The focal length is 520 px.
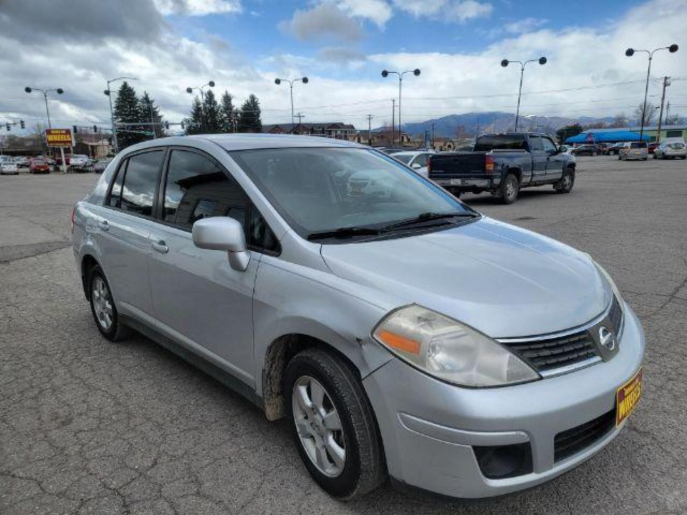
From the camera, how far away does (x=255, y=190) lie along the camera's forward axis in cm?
280

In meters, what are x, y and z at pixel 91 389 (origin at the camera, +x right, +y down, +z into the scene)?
(-1.76, 0.92, 3.63)

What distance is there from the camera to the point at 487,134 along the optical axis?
52.9 feet

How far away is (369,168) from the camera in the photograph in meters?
3.61

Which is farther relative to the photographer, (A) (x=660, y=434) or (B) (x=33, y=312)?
(B) (x=33, y=312)

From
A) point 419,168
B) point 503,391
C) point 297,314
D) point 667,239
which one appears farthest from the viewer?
point 419,168

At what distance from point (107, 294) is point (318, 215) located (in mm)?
2506

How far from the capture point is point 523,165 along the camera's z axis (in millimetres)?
14836

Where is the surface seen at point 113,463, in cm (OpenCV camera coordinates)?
(-122, 110, 276)

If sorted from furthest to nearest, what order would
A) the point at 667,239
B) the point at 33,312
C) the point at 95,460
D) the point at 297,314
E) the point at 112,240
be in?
the point at 667,239 → the point at 33,312 → the point at 112,240 → the point at 95,460 → the point at 297,314

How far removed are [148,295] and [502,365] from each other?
2.60 m

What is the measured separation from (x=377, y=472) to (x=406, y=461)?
0.21m

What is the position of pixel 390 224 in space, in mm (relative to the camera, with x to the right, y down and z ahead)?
(263, -183, 2900)

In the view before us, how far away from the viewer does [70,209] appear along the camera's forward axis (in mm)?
15711

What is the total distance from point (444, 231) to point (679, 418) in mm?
1778

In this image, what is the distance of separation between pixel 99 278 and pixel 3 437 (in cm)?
169

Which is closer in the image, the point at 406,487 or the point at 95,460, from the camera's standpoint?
the point at 406,487

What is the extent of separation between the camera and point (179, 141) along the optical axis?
352 cm

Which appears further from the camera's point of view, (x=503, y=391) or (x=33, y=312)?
(x=33, y=312)

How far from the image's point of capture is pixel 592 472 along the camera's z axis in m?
2.56

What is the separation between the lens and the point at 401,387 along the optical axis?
196 centimetres

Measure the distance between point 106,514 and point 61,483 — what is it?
40 cm

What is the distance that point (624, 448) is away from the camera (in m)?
2.76
